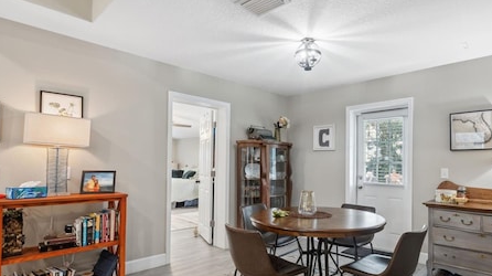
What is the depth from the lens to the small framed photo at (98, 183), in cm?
309.2
